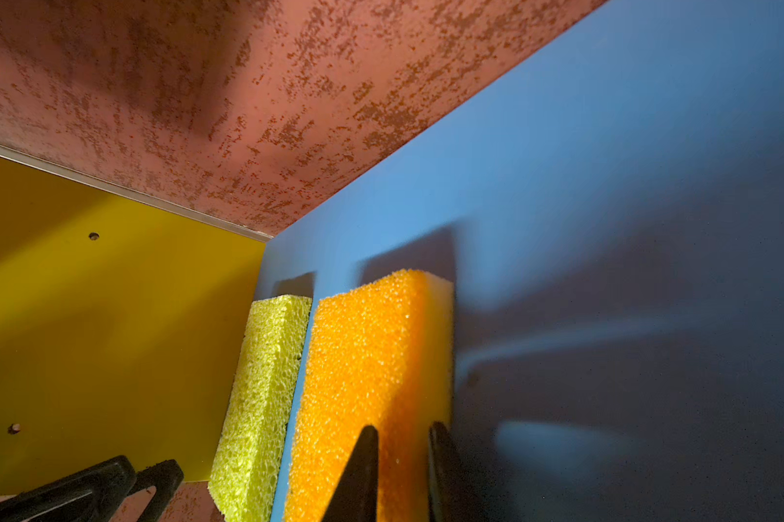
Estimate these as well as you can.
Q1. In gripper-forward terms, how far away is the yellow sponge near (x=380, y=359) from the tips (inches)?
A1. 0.7 in.

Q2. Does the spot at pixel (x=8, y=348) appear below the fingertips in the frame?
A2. No.

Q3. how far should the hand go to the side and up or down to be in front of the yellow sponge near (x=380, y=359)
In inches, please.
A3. Left by 0.2 in; up by 0.5 in.

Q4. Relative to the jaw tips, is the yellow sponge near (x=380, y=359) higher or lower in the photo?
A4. Higher.

